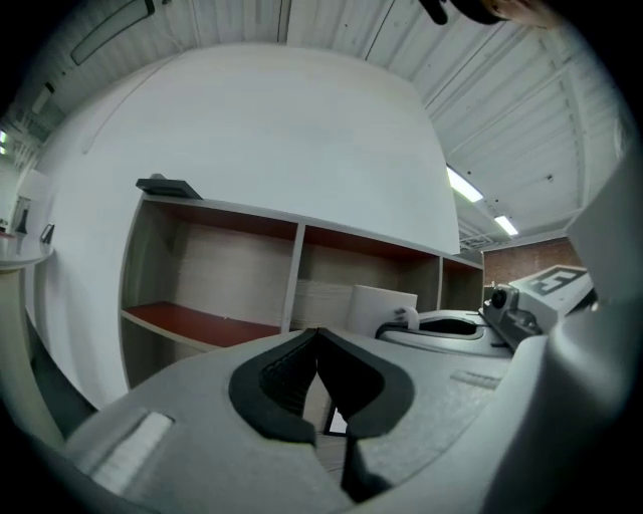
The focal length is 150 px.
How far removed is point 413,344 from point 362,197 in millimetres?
404

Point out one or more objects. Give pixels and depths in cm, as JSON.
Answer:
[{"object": "cup", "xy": [382, 309], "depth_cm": 14.8}]

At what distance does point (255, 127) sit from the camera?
37.5 cm

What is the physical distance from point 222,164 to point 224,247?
24.0 cm

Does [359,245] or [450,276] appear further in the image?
[450,276]

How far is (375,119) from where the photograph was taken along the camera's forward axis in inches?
19.49

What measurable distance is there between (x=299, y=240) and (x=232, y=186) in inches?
10.79

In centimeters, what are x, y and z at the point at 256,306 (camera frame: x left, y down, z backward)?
(14.3, 11.6, -31.6)

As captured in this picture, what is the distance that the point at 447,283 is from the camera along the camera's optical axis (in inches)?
17.82

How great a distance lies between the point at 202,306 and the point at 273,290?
174 mm

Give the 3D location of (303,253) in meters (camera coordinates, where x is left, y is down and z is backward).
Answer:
(0.039, -0.004, -0.358)

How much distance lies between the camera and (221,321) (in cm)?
26.8

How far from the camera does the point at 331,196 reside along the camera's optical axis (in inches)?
15.45

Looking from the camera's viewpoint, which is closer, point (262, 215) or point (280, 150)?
point (262, 215)

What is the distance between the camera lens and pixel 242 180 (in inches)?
13.63

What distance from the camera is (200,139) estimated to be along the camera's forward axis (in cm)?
33.1

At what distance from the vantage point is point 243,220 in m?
0.25

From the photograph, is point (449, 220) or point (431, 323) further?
point (449, 220)
